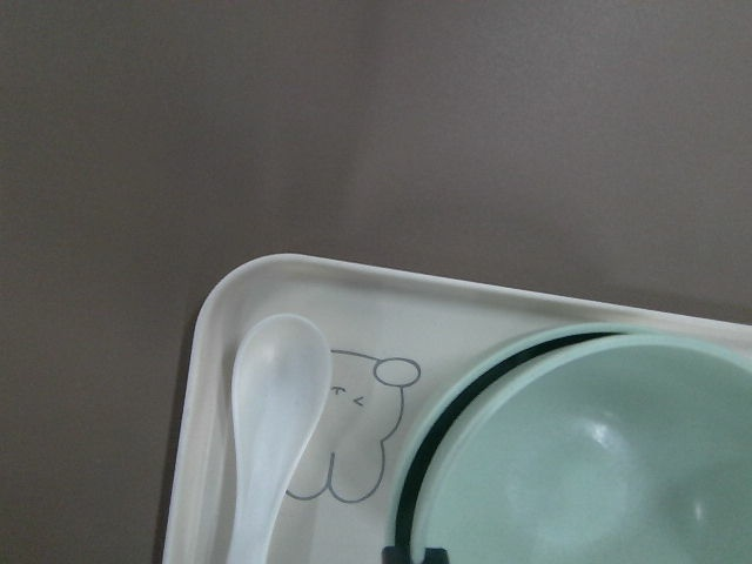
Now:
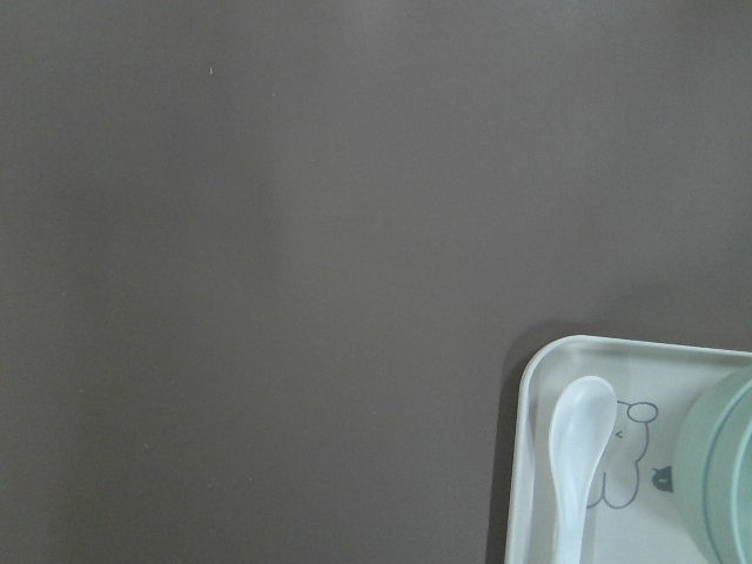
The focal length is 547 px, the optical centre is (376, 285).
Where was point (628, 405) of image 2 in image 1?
[375, 361]
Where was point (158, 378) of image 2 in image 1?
out of view
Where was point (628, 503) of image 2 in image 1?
[365, 497]
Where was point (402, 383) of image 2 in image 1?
[30, 307]
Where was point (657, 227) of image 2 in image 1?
[446, 103]
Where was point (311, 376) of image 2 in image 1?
out of view
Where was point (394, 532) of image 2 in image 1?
[13, 514]
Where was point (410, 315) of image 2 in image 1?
[46, 207]
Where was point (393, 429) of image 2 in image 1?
[14, 371]
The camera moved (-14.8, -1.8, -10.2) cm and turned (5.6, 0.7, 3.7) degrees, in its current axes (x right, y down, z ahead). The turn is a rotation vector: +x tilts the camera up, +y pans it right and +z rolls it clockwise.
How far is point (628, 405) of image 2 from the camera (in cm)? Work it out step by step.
Match in image 1: (375, 361)
Lens distortion: small
Corrected for the turn = (375, 361) rotated by (-5.6, -0.7, -3.7) degrees = (375, 417)
Parallax in x = 375 - 628 = -253 px
Pixels from centre = 375 - 376 = -1 px
Depth = (focal length * move right - pixels from centre * move ahead) / parallax = (547 * (-14.8) - (-1) * (-10.2)) / (-253) = (-8095.6 - 10.2) / (-253) = -8105.8 / (-253) = 32.0 cm
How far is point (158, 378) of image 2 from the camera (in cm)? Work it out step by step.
Match in image 1: out of view, so can't triangulate
Depth by eye: about 29.1 cm
